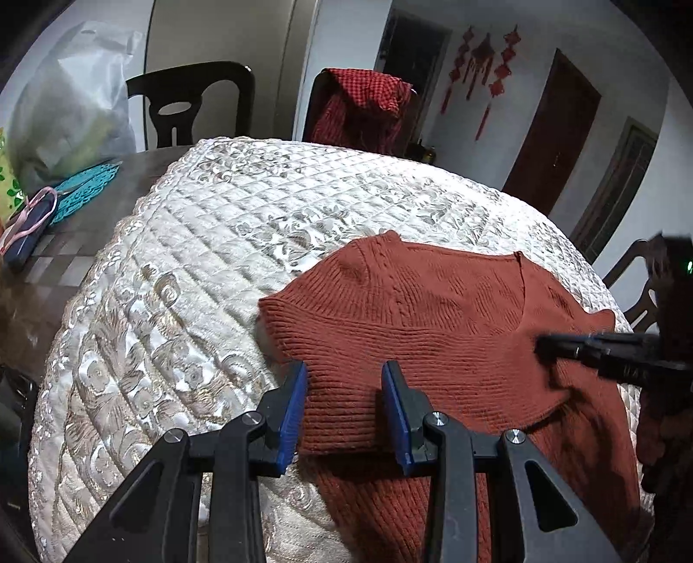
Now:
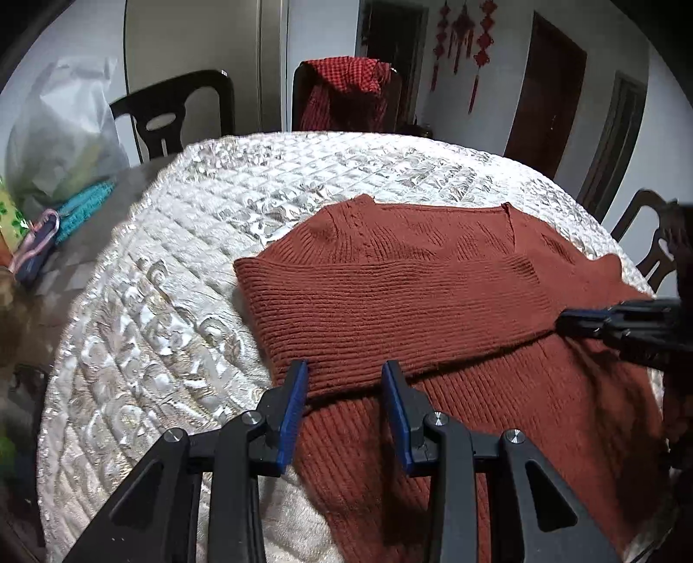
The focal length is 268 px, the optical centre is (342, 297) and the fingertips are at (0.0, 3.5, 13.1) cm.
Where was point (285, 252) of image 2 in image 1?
[315, 289]
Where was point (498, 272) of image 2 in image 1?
[511, 326]
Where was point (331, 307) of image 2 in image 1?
[357, 367]
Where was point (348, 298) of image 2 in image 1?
[373, 362]
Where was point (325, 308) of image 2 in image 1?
[352, 366]
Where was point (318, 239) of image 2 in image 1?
[348, 277]
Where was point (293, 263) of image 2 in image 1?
[322, 307]
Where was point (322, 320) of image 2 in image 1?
[348, 377]
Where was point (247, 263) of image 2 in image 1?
[272, 305]
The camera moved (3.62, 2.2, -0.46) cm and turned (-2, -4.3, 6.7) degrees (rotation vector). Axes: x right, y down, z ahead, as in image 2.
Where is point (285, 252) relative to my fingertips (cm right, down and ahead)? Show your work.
In image 1: (315, 289)
Lens distortion: small
Corrected for the turn = (315, 289) rotated by (2, 4.3, -6.7) degrees = (334, 282)
Disparity in x = 334 - 285 = 49 px
Pixels from centre = 334 - 342 = -8 px
Depth = (focal length · move right - pixels from centre · move ahead) / disparity = (268 · 3.62 - (-8) · (-0.46)) / 49 = (970.16 - 3.68) / 49 = 966.48 / 49 = 19.7 cm
Right of the camera = (x - centre x) · depth / focal length = (285 - 342) · 19.7 / 268 = -4.2 cm
Down from the camera = (y - centre y) · depth / focal length = (252 - 297) · 19.7 / 268 = -3.3 cm
From the fingertips = (right, down, depth) - fingertips = (-4.2, -3.3, 19.7) - (0.0, 3.5, 13.1) = (-4.2, -6.8, 6.6) cm
Between the fingers? no
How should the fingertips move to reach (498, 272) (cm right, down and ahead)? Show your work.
In image 1: (511, 326)
Lens distortion: too large to triangulate
Depth by eye ≈ 19.6 cm
Right of the camera ≈ 13.1 cm
Down from the camera ≈ -2.1 cm
From the fingertips = (right, down, depth) - fingertips = (13.1, -2.1, 19.6) - (0.0, 3.5, 13.1) = (13.1, -5.6, 6.5) cm
Between the fingers? no
